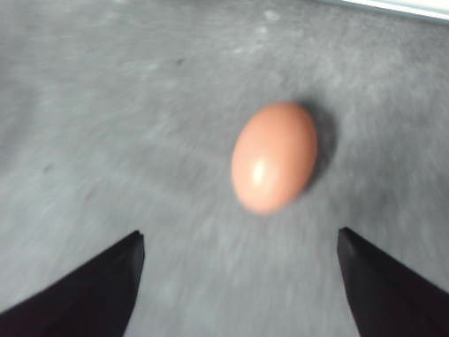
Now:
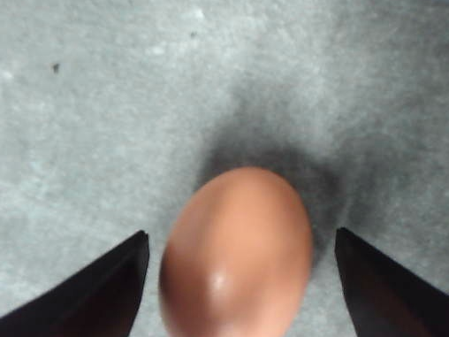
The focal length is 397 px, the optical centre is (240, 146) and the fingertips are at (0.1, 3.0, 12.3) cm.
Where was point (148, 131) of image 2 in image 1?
[229, 95]
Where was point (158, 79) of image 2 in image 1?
[237, 66]
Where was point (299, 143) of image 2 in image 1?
[317, 99]
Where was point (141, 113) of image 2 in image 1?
[226, 86]
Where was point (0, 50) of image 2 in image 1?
[149, 53]
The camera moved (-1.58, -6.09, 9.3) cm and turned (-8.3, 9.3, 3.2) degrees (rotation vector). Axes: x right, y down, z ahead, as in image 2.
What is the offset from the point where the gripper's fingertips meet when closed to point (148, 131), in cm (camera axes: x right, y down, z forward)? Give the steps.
Same point in image 1: (229, 95)
Lens distortion: small
Without the rotation = (229, 95) rotated by (8.3, -9.3, -3.2) degrees = (158, 36)
Disparity in y = 36 - 131 = -95 px
Pixels from centre = 36 - 146 = -110 px
Depth = (focal length · move down - pixels from centre · move ahead) / disparity = (397 · (-6.09) - (-110) · 9.3) / (-95) = (-2417.73 - (-1023)) / (-95) = -1394.73 / (-95) = 14.7 cm
Right of the camera = (x - centre x) · depth / focal length = (148 - 240) · 14.7 / 397 = -3.4 cm
Down from the camera = (y - centre y) · depth / focal length = (131 - 146) · 14.7 / 397 = -0.6 cm
Offset = (right, down, depth) - fingertips = (-3.4, -0.6, 14.7) - (0.1, 3.0, 12.3) = (-3.5, -3.6, 2.4) cm
Between the fingers? no
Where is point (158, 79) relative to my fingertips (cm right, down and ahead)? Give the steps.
Same point in image 1: (237, 66)
Lens distortion: small
Without the rotation = (237, 66) rotated by (8.3, -9.3, -3.2) degrees = (164, 4)
Disparity in y = 4 - 79 = -75 px
Pixels from centre = 4 - 146 = -142 px
Depth = (focal length · move down - pixels from centre · move ahead) / disparity = (397 · (-6.09) - (-142) · 9.3) / (-75) = (-2417.73 - (-1320.6)) / (-75) = -1097.13 / (-75) = 14.6 cm
Right of the camera = (x - centre x) · depth / focal length = (158 - 240) · 14.6 / 397 = -3.0 cm
Down from the camera = (y - centre y) · depth / focal length = (79 - 146) · 14.6 / 397 = -2.5 cm
Offset = (right, down, depth) - fingertips = (-3.0, -2.5, 14.6) - (0.1, 3.0, 12.3) = (-3.1, -5.5, 2.3) cm
Between the fingers? no
